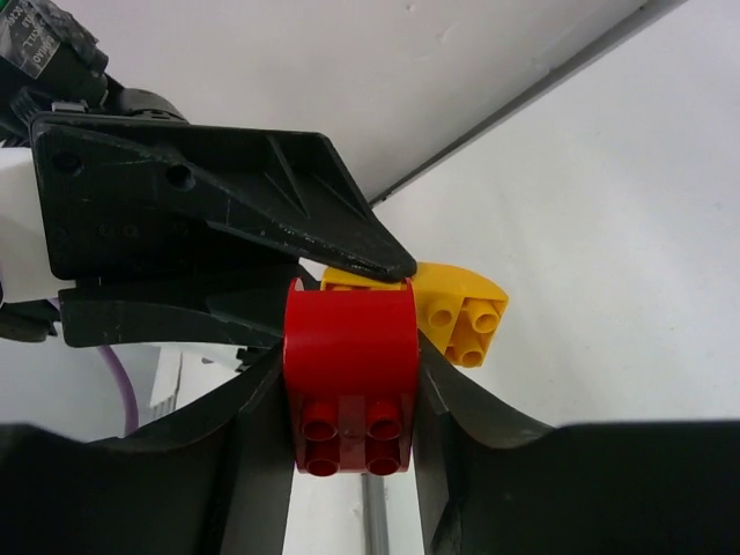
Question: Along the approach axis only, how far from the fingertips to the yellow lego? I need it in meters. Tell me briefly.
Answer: Approx. 0.012 metres.

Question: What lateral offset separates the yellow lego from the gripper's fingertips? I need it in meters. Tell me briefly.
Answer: Looks like 0.035 metres right.

